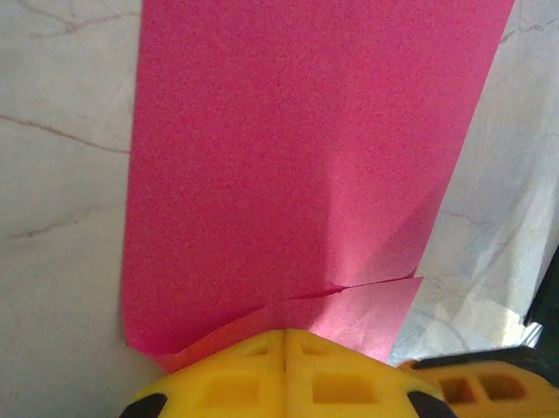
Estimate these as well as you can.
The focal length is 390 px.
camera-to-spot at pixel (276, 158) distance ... 7.4 cm
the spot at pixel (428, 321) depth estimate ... 16.3 cm
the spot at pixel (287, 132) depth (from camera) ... 7.3 cm
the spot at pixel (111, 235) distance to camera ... 5.6 cm
